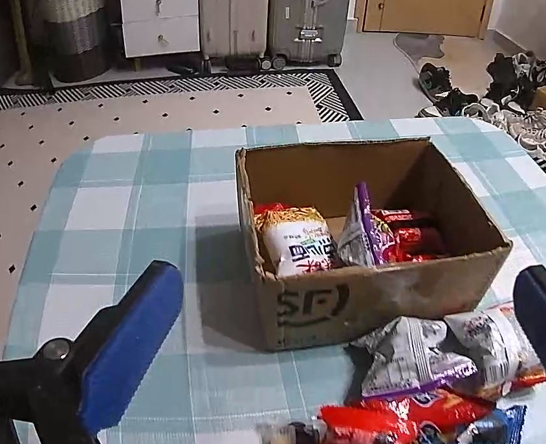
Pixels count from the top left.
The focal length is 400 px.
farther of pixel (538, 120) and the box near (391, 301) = Pixel (538, 120)
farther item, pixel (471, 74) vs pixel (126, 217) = Pixel (471, 74)
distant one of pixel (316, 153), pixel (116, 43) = Pixel (116, 43)
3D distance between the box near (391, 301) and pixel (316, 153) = 18 centimeters
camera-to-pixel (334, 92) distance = 180 centimeters
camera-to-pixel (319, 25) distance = 180 centimeters
